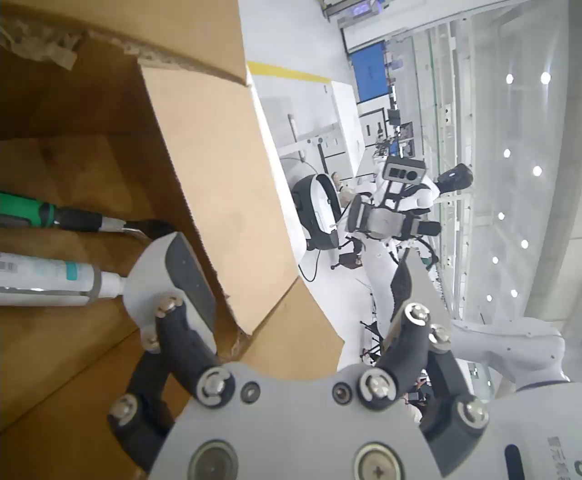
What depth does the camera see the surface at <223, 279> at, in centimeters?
I'd estimate 18.0 centimeters.
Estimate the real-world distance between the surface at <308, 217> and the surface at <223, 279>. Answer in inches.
They're about 68.4 inches apart.
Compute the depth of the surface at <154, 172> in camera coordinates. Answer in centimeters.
The depth is 28.1 centimeters.
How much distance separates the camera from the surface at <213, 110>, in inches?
Close to 7.2 inches.
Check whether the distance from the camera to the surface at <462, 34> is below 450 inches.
yes
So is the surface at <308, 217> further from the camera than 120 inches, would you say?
no
